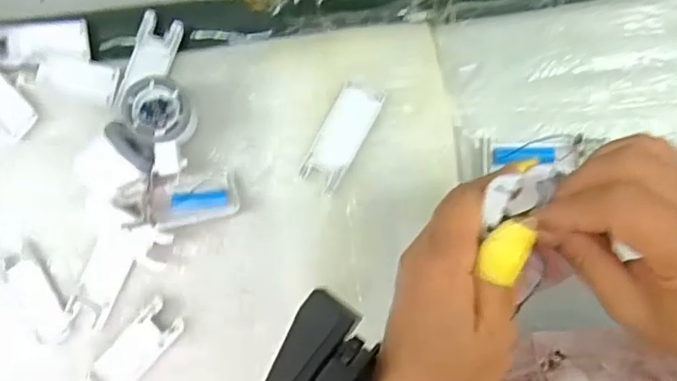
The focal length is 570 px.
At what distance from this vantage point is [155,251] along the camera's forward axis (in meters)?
0.534

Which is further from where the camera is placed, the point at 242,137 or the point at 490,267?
the point at 242,137

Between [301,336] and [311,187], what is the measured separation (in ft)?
0.798

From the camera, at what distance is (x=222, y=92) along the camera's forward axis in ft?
1.759

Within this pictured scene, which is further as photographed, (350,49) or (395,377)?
(350,49)

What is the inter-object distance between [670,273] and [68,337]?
20.25 inches

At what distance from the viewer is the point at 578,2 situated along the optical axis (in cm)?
49.8

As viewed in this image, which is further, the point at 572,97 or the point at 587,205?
the point at 572,97

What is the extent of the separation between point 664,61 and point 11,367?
2.190 feet

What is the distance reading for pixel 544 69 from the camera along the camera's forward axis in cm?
50.1

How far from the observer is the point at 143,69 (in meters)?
0.550

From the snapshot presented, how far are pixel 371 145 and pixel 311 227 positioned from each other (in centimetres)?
9.2

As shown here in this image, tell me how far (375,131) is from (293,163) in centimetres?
8.1

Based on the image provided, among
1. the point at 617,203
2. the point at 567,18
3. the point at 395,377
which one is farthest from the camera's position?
the point at 567,18

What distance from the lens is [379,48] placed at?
0.516 metres

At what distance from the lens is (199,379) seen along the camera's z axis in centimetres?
52.5

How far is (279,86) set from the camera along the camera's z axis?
1.730 ft

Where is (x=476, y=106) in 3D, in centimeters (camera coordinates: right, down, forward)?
(12.2, -7.4, 50.3)

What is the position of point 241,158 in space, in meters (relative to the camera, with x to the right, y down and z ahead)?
(-0.091, -0.030, 0.530)

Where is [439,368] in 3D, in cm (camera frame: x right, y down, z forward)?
(4.6, 8.1, 25.6)

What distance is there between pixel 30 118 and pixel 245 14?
9.44 inches

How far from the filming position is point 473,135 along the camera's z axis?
0.503m

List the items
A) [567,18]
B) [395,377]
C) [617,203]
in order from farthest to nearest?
[567,18] > [395,377] > [617,203]
